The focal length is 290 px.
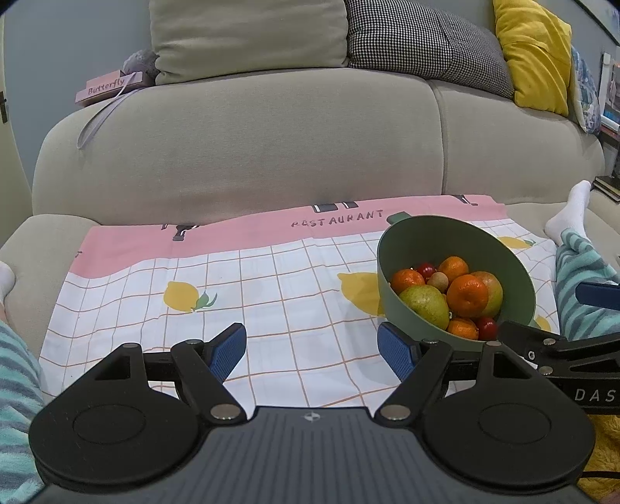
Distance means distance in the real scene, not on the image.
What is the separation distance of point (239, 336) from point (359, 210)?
0.431 meters

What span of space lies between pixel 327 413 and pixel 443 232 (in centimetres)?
35.4

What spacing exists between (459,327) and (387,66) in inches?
22.57

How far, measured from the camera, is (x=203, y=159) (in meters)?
0.492

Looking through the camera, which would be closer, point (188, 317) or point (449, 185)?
point (188, 317)

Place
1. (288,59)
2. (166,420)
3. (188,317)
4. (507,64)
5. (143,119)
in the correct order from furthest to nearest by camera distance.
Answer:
(507,64) > (288,59) > (143,119) > (188,317) > (166,420)

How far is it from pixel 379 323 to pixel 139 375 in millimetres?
289

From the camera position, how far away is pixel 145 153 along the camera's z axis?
18.33 inches

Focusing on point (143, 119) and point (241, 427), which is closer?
point (241, 427)

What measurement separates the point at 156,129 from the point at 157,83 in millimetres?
143

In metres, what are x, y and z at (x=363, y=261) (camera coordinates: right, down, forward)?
(0.075, 0.002, 0.412)

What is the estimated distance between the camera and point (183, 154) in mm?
481

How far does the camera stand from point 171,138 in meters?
0.469

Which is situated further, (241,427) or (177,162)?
(177,162)

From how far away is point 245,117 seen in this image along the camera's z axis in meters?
0.485

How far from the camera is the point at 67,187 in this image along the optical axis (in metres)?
0.446

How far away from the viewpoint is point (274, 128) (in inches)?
19.67

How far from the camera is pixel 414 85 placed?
1.760 feet

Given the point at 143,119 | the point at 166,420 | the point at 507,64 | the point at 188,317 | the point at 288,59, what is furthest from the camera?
the point at 507,64

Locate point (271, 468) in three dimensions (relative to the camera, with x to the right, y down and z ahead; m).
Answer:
(-0.008, 0.039, 0.044)

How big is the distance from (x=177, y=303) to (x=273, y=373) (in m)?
0.165

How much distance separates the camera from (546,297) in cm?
32.0

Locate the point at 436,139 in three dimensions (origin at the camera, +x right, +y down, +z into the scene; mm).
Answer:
(278, -267, 562)
